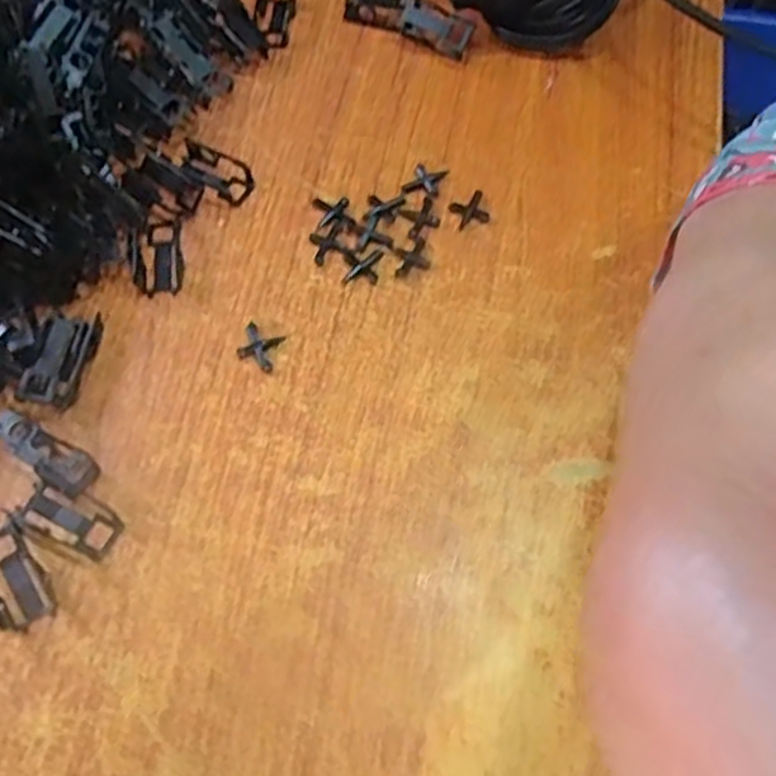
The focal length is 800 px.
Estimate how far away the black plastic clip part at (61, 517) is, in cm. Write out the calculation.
Edge pixels: (16, 506), (112, 547)
Real size: about 3.9 cm
Size in pixels = sqrt((112 - 16)^2 + (547 - 506)^2) = 104 px
Depth = focal length * real size / size in pixels = 800 * 3.9 / 104 = 30.0 cm
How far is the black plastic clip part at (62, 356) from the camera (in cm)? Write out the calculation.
Edge pixels: (57, 313), (57, 410)
Real size: about 4.0 cm
Size in pixels = 410 - 313 = 97 px
Depth = focal length * real size / size in pixels = 800 * 4.0 / 97 = 33.0 cm
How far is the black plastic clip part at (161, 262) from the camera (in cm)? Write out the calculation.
Edge pixels: (153, 222), (152, 296)
Real size: about 3.3 cm
Size in pixels = sqrt((153 - 152)^2 + (296 - 222)^2) = 74 px
Depth = focal length * real size / size in pixels = 800 * 3.3 / 74 = 35.7 cm
